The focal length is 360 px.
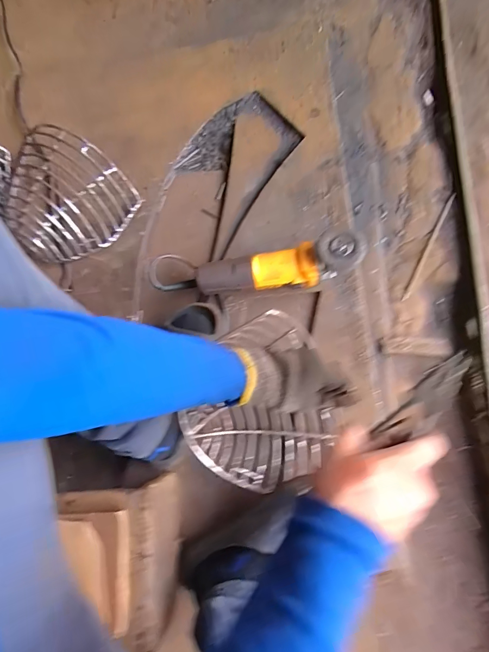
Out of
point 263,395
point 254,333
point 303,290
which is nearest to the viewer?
point 263,395

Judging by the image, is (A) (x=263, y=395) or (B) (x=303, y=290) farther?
(B) (x=303, y=290)

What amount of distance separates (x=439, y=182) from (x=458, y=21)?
37.8 cm

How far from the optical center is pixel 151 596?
460 millimetres

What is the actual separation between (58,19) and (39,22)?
0.045 m

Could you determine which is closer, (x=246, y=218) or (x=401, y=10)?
(x=246, y=218)

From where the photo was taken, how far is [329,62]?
27.68 inches

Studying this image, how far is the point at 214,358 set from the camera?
1.251 ft

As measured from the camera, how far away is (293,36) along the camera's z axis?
70.6cm

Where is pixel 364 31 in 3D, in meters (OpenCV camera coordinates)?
(0.250, -0.615, 0.759)

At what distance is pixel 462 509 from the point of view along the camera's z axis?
23.28 inches

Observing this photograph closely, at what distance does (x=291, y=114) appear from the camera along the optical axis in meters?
0.707

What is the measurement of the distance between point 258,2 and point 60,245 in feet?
2.287

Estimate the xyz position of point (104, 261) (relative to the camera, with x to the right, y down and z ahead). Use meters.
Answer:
(-0.270, -0.125, 0.700)

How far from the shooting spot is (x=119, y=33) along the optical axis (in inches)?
30.83

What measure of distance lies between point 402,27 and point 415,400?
2.746ft

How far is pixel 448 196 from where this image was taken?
26.61 inches

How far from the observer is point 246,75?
72.4cm

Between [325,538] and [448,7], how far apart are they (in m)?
1.032

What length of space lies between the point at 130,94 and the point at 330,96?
39.9cm

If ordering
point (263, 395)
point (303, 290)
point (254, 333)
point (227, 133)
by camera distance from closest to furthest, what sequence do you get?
point (263, 395) → point (254, 333) → point (303, 290) → point (227, 133)

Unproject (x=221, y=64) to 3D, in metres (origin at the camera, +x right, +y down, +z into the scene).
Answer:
(-0.045, -0.527, 0.734)

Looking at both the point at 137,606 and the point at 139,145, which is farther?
the point at 139,145
